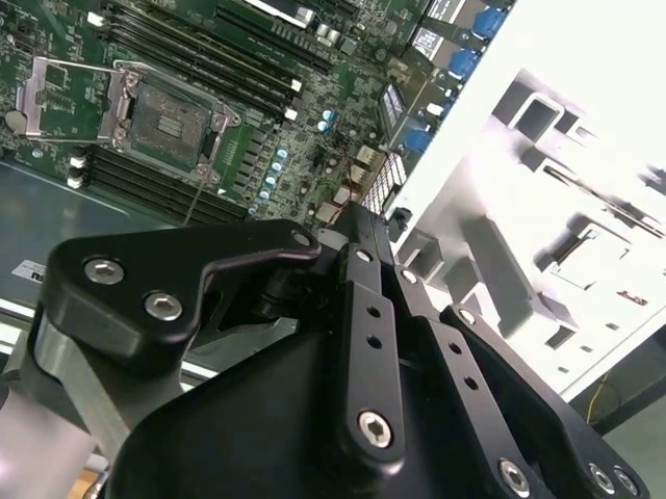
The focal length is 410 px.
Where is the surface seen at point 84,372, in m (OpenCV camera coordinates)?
(-0.042, 0.021, 0.069)

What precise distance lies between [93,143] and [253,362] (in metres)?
0.34

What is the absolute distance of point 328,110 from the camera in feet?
1.04

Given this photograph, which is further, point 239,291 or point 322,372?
point 239,291

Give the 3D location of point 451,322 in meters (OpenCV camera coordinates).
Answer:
(0.034, 0.022, 0.117)

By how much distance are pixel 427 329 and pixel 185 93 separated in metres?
0.29

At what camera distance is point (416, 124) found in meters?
0.22

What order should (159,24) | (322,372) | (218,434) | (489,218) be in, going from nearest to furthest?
(218,434), (322,372), (159,24), (489,218)

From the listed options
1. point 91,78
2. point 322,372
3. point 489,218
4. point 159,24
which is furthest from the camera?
point 489,218

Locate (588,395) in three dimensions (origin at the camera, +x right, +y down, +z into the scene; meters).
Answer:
(1.067, 0.619, 1.692)

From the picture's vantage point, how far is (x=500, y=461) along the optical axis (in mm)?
68

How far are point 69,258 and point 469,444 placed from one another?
0.253 feet

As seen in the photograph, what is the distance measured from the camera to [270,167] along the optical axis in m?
0.35

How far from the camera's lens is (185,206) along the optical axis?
1.221 feet

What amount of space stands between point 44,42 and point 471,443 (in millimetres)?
384

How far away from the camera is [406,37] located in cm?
29.5

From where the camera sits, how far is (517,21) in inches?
6.18

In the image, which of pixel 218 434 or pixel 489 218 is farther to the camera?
pixel 489 218

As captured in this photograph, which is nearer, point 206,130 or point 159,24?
point 159,24

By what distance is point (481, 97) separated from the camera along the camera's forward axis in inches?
6.78

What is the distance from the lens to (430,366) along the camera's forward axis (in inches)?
3.62

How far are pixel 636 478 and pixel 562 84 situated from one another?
319mm

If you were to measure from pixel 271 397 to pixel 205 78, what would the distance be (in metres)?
0.30
